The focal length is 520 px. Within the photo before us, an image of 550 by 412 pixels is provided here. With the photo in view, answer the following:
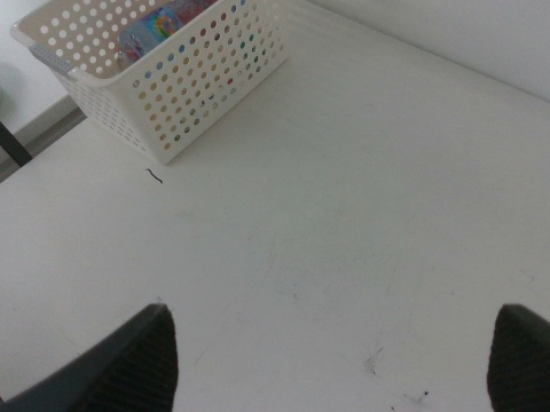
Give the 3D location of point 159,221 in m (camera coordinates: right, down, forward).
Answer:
(-0.124, 0.017, 0.566)

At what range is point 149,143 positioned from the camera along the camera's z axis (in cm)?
56.8

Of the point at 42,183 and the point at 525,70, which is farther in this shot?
the point at 42,183

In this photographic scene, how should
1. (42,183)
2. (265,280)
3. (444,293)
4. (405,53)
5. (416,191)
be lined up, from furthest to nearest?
(405,53) > (42,183) > (416,191) > (265,280) > (444,293)

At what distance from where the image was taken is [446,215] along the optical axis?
1.690 feet

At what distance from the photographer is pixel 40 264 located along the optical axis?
0.556 m

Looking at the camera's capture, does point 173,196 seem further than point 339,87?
No

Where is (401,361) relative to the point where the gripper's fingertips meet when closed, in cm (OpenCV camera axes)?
(9.5, 10.0, 31.9)

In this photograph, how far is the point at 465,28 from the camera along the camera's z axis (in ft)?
1.967

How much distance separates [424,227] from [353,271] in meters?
0.086

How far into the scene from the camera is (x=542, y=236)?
0.486 meters

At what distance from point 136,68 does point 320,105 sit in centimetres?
23.2

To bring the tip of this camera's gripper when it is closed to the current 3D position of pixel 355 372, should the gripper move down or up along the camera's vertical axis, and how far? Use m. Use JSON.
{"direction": "down", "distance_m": 0.109}

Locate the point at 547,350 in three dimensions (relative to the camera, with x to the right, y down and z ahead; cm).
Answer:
(4.9, 2.6, 9.1)

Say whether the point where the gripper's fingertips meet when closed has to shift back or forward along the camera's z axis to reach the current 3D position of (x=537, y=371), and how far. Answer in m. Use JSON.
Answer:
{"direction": "back", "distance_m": 0.025}

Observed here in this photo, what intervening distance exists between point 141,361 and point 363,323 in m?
0.386

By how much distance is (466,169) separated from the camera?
0.544 meters

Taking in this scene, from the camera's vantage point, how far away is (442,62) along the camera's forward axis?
0.646m

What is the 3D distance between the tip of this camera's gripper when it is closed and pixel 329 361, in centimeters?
34.6

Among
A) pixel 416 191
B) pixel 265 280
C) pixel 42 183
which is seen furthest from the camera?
pixel 42 183

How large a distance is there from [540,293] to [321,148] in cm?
27.1

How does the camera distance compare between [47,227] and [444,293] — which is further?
[47,227]

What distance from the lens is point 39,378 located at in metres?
0.482

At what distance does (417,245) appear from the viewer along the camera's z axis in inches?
19.69

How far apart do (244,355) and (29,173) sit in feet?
1.196

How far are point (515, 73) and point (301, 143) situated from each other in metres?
0.261

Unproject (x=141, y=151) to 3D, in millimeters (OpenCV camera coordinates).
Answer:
(-156, -64, 614)
